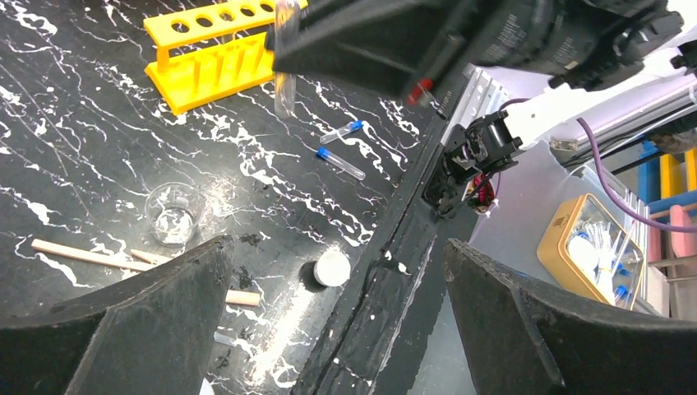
Question: Tool tip moves 800mm along its heading. Still short of the yellow holed plastic rack near column 196, row 77 afterwards? Reply YES or NO.
Answer: NO.

Question: what sideways move puts the gripper in line with the yellow holed plastic rack near column 196, row 77? Give it in millimetres.
Answer: Left: 187mm.

